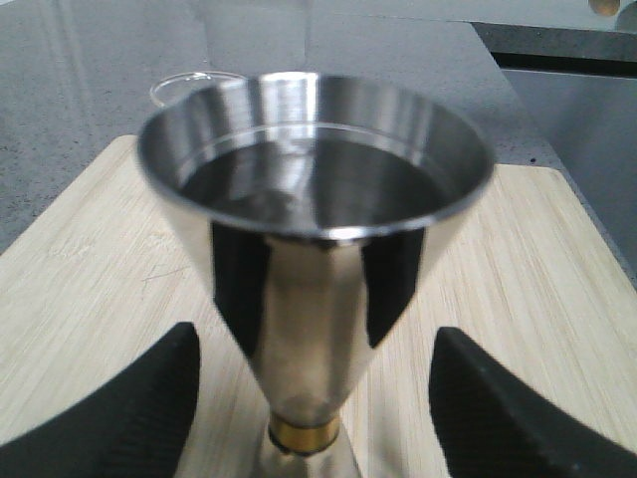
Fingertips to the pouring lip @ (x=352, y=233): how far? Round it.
3 inches
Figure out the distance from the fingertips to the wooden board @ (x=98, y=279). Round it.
5 inches
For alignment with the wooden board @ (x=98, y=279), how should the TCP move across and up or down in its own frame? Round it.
4 inches left; 1 inch down
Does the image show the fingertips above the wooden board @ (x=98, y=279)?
no
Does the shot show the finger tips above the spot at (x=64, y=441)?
yes
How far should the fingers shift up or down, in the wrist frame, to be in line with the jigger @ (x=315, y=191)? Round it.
2 inches up
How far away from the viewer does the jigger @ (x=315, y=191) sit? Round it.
3 inches
